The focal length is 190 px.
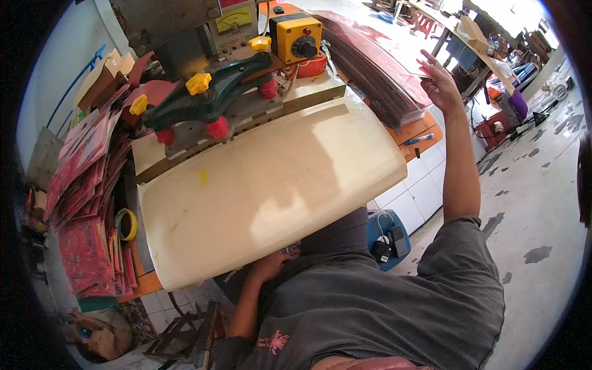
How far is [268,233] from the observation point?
1.202 feet

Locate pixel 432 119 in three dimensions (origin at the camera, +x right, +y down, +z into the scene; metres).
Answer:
(0.427, -0.200, 0.499)

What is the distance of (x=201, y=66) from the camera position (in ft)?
0.674

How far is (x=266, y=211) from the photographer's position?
0.377 meters

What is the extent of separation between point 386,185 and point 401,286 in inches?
9.94

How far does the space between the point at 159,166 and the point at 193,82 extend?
0.259 metres

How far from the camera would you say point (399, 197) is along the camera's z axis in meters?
1.280

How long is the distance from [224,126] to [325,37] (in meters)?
0.511

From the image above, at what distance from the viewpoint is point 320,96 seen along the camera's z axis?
43.6 cm

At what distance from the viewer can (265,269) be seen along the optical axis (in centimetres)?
48.4

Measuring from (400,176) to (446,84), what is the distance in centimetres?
25.9

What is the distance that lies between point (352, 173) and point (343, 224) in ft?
0.708

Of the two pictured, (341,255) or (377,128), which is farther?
(341,255)

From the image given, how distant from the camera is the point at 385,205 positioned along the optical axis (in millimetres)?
1256

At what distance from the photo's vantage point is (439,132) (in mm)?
481

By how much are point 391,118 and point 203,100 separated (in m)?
0.467

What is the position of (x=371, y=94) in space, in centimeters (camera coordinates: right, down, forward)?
(20.3, -25.2, 49.3)

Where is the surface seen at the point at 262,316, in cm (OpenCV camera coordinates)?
(-9.8, 32.9, 36.4)

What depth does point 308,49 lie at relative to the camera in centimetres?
26.2
